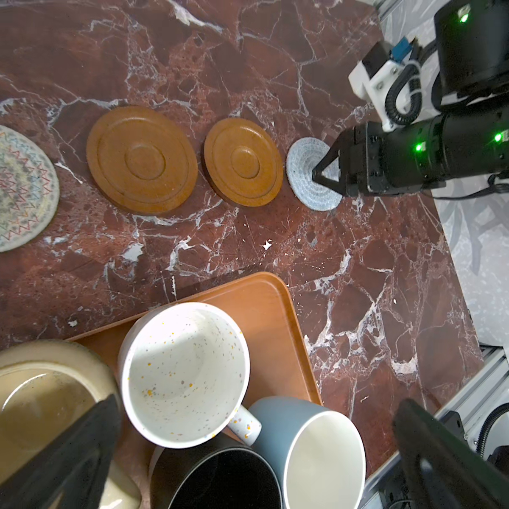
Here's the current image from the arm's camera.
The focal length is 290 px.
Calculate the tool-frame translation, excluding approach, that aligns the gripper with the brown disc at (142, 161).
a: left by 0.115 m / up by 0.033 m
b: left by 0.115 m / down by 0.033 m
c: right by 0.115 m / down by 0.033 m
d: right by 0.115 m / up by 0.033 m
a
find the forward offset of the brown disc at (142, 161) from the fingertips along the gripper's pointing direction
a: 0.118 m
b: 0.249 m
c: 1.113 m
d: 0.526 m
b
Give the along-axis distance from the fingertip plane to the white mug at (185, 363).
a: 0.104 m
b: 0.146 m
b
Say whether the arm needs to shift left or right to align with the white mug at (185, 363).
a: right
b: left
b
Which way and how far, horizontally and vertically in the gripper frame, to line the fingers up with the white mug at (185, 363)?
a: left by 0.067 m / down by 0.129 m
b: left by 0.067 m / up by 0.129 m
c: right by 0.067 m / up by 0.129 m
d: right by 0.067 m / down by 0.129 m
a
